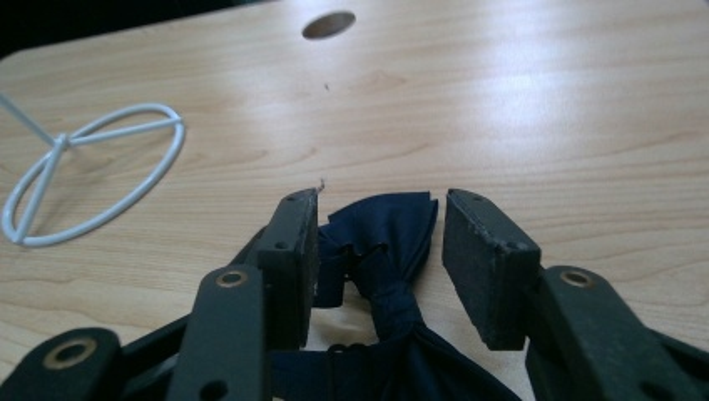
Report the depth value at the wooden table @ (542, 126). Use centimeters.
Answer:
around 18.0 cm
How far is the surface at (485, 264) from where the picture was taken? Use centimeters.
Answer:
around 7.6 cm
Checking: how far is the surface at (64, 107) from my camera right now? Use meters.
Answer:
around 0.359 m
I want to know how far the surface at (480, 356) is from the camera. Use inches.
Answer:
around 4.8 in
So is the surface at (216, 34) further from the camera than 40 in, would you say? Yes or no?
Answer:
no
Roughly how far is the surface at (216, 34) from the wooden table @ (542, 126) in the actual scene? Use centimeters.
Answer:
around 33.8 cm
